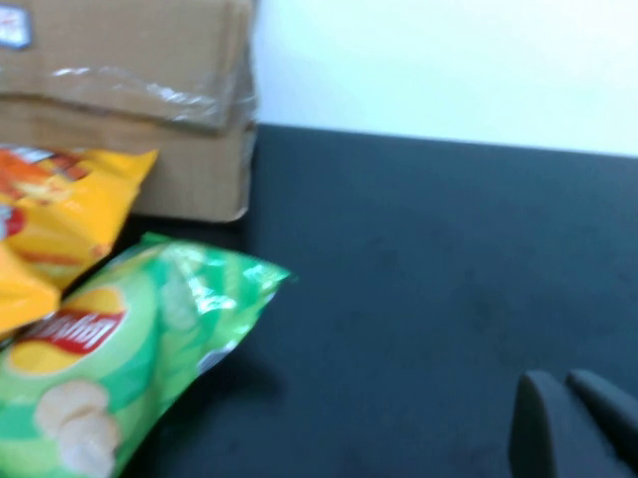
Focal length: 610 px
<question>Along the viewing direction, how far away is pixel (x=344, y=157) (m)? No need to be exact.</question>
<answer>Approx. 0.62 metres.</answer>
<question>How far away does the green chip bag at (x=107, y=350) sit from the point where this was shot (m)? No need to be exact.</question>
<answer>Approx. 0.32 metres.</answer>
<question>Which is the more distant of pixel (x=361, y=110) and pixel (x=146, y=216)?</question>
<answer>Pixel (x=361, y=110).</answer>
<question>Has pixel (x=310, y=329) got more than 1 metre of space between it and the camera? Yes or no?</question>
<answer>No.</answer>
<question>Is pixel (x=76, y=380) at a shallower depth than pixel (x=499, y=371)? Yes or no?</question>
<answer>Yes.</answer>
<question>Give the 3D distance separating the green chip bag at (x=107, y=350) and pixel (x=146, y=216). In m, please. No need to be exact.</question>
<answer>Approx. 0.20 metres.</answer>
